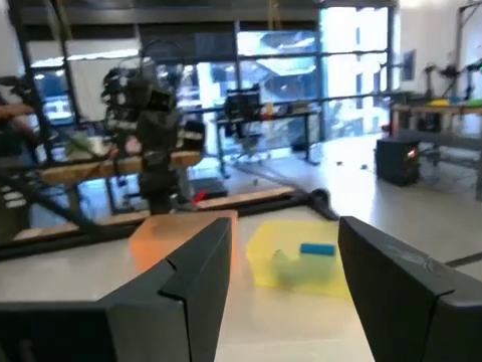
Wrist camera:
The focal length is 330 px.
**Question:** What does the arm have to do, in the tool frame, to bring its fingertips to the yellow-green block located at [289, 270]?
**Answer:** Right by 31 millimetres, then down by 251 millimetres, then forward by 324 millimetres.

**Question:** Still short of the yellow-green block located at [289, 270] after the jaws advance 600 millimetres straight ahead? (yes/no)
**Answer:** No.

